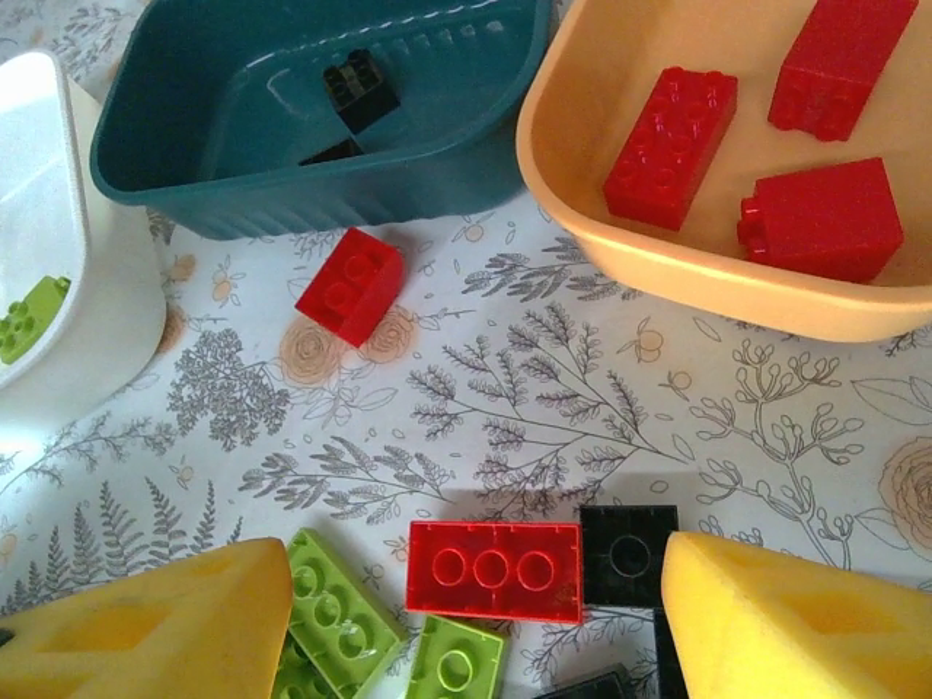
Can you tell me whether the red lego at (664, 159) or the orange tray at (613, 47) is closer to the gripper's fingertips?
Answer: the red lego
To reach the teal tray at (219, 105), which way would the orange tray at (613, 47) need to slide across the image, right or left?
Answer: left
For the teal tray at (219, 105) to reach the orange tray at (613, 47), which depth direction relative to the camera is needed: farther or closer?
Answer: closer
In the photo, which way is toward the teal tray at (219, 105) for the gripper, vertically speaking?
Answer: up
